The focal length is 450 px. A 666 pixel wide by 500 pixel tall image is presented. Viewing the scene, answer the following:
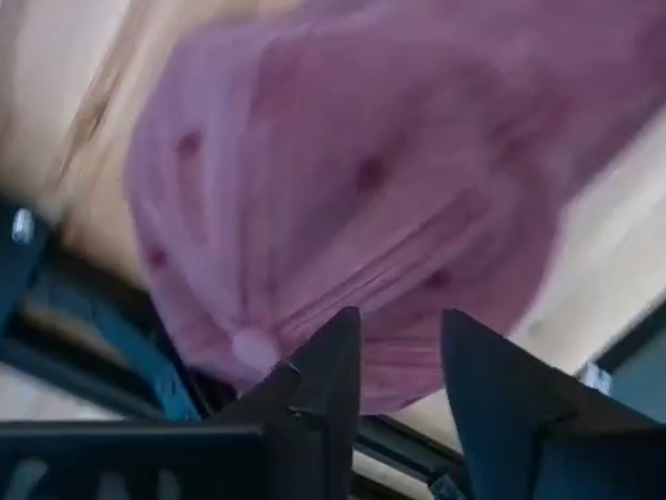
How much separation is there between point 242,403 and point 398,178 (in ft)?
0.31

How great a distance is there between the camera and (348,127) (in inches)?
5.36

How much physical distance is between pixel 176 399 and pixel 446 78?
193mm

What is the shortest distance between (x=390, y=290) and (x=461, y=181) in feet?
0.14

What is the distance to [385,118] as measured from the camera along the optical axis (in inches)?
5.42

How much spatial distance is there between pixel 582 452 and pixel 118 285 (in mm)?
243

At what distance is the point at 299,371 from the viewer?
0.240 feet

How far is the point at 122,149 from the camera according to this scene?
8.65 inches

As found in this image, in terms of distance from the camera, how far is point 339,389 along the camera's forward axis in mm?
72

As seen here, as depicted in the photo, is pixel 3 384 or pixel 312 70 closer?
pixel 312 70

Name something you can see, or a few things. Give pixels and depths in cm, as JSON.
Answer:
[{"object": "cap", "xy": [379, 181], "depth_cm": 14.0}]

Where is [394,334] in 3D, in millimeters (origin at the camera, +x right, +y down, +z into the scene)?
(22, 30, 160)

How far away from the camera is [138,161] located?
0.548 ft

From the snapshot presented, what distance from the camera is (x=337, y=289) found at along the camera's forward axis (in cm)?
14.8

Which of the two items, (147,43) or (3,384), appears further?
(3,384)

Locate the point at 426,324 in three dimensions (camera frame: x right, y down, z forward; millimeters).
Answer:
(34, 27, 162)

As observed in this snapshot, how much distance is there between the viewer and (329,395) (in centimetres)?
6.5

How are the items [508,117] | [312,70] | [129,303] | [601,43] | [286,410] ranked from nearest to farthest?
[286,410] → [312,70] → [508,117] → [601,43] → [129,303]
